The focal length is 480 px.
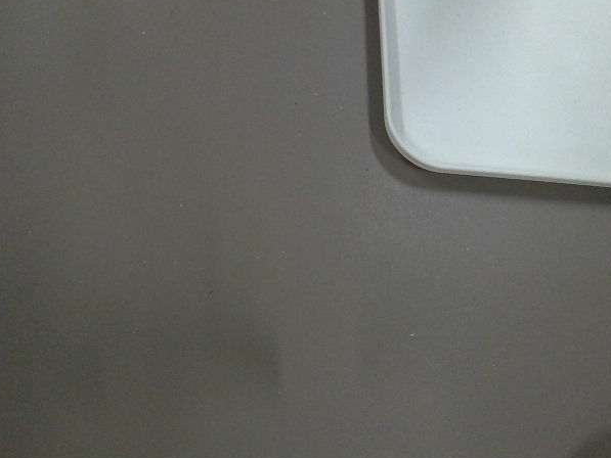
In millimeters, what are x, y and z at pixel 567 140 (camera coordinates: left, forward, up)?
(-176, 318, 59)

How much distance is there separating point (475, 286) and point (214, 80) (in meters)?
0.20

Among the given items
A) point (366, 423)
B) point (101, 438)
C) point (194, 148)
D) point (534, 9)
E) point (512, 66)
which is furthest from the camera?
point (534, 9)

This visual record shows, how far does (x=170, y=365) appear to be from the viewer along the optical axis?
0.23m

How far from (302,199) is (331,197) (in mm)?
17

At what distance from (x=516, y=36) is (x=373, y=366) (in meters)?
0.26

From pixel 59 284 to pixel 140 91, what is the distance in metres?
0.12

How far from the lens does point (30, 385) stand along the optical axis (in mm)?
218

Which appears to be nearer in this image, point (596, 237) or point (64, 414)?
point (64, 414)

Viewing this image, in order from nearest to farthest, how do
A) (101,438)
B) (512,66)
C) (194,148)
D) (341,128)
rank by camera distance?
(101,438)
(194,148)
(341,128)
(512,66)

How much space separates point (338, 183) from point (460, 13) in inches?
6.45

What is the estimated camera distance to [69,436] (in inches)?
8.42

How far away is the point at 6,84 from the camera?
0.27m

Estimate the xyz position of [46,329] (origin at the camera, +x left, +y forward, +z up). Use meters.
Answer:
(0.123, 0.227, -0.048)

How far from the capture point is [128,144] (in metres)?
0.27

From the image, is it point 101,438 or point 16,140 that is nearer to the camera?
point 101,438

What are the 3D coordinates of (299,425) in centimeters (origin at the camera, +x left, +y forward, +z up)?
(0.3, 23.2, -9.7)

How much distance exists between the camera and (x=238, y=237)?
0.26 meters

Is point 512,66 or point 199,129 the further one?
point 512,66

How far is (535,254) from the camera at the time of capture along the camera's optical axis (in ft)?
0.94

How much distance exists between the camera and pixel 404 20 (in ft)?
1.06

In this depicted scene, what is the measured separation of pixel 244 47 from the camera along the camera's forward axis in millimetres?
300

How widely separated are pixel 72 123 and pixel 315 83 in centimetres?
14.3
